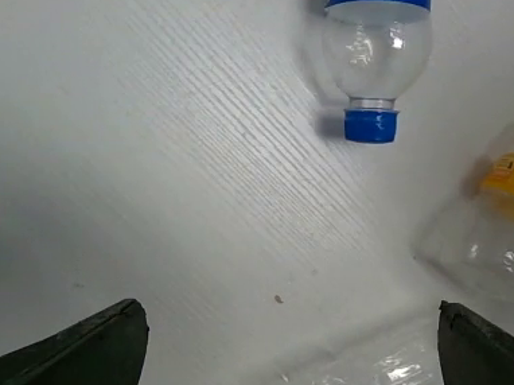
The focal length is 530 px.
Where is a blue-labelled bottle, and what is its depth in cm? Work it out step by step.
Position in the image: (377, 37)
Endpoints: (323, 31), (431, 35)
Apparent span = √((431 − 323)² + (35 − 31)²) = 108 px
Physical span ≈ 5.9 cm
Depth = focal length × physical span / apparent span = 530 × 5.9 / 108 = 29.0 cm
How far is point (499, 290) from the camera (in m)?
0.38
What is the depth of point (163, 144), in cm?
30.2
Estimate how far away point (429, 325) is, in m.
0.39
